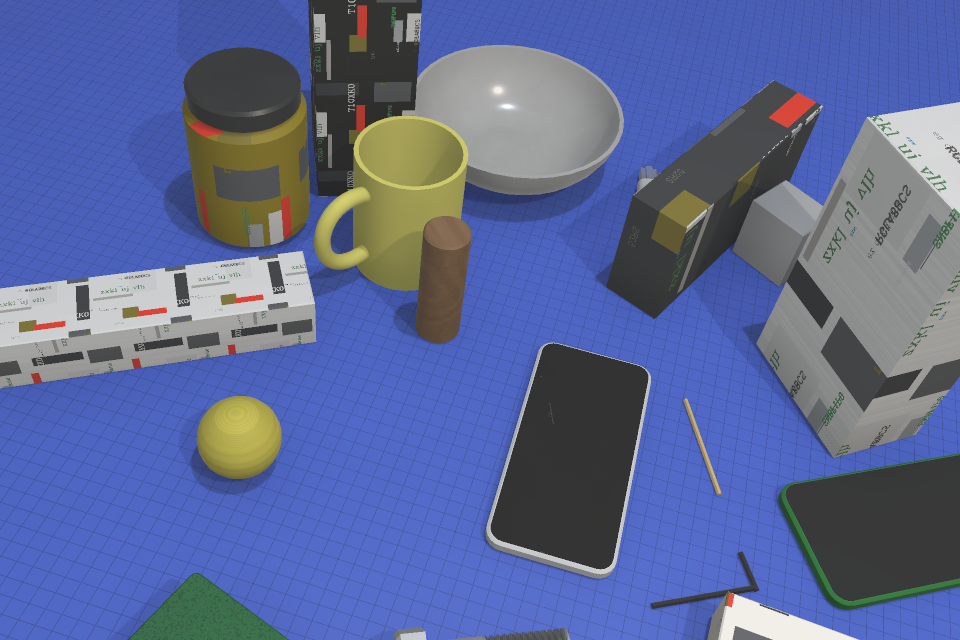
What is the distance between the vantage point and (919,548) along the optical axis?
0.548 metres

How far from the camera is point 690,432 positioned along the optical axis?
594 mm

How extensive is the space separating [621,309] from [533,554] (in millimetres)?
196

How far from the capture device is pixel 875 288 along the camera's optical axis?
0.528 meters

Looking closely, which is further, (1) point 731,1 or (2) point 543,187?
(1) point 731,1

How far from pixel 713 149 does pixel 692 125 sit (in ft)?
0.529

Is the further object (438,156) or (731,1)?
(731,1)

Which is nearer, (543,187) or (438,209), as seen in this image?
(438,209)

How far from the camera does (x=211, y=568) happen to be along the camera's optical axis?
1.662 ft

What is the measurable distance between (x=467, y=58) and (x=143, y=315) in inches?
12.87

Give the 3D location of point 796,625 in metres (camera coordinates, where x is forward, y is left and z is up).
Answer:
(0.487, -0.155, -0.149)

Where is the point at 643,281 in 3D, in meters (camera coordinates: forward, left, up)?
(0.638, -0.105, 0.025)

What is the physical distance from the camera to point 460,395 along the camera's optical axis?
0.595 m

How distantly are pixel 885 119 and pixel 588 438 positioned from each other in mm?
233

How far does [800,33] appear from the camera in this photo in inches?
35.50

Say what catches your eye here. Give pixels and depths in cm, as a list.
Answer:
- ball [239,437]: 51.2 cm
- hex key [716,593]: 52.3 cm

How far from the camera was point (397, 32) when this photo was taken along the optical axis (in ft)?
1.987

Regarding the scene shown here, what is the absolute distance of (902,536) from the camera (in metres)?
0.552
